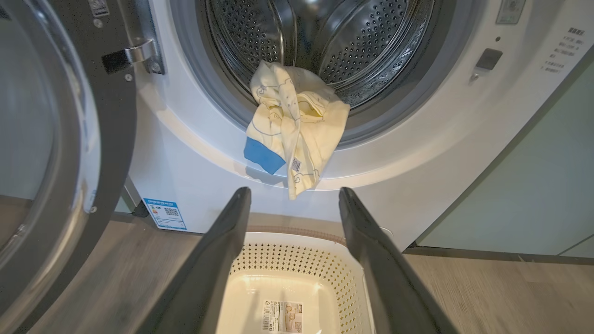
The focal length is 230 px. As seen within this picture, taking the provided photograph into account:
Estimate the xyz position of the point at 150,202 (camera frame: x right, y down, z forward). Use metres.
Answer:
(-0.299, 0.085, 0.464)

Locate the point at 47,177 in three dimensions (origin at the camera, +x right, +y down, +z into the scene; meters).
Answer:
(-0.228, 0.015, 0.196)

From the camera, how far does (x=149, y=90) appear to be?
30.4 centimetres

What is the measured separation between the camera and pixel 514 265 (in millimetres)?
617

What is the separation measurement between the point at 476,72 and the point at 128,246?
28.98 inches

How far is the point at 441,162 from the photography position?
0.345 meters

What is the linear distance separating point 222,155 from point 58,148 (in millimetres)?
207

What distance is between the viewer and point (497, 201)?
40.4cm

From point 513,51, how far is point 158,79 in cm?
43.8

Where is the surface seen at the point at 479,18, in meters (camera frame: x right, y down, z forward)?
(0.198, -0.155, 0.231)

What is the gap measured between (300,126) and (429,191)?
0.835ft

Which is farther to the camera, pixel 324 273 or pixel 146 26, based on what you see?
pixel 324 273

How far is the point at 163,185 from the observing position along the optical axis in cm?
42.2

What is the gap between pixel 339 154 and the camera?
14.72 inches

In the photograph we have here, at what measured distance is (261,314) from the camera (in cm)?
45.1

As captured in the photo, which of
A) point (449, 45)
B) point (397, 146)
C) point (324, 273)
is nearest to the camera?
point (449, 45)

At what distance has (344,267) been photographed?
1.469 feet

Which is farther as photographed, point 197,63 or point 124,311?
point 124,311

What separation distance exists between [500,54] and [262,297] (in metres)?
0.561

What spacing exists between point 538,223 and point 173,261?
0.806 m

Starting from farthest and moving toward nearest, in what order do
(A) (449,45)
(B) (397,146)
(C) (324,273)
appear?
1. (C) (324,273)
2. (B) (397,146)
3. (A) (449,45)

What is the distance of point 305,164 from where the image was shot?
0.342 m

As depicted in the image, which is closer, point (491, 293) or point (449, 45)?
point (449, 45)
